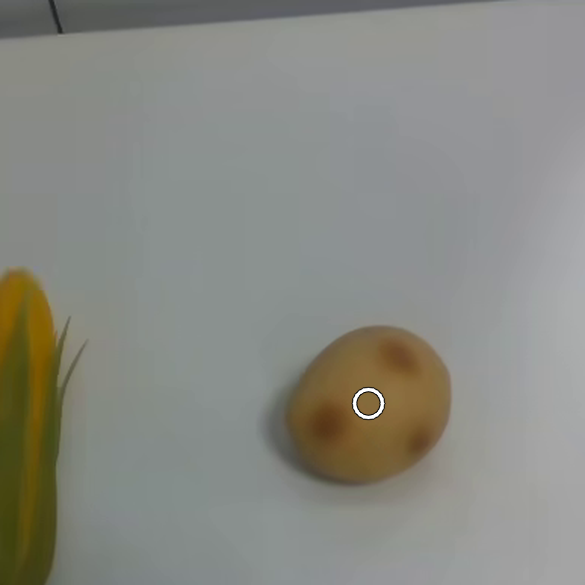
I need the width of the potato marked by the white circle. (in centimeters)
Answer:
Probably around 7.7 centimetres.
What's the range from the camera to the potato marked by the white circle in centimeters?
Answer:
About 38.7 centimetres from the camera.
